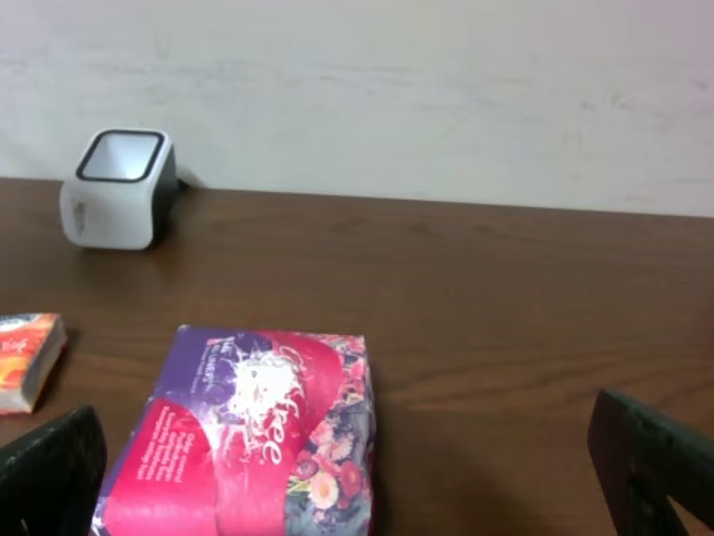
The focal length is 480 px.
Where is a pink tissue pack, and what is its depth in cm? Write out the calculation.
Position in the image: (246, 460)
Opposite edges: (134, 431), (374, 431)
Apparent span = 374 - 134 = 240 px
Physical span: about 11.4 cm
Distance from the camera = focal length * physical span / apparent span = 480 * 11.4 / 240 = 22.8 cm
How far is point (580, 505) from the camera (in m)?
0.266
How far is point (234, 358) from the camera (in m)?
0.267
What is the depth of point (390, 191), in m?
0.593
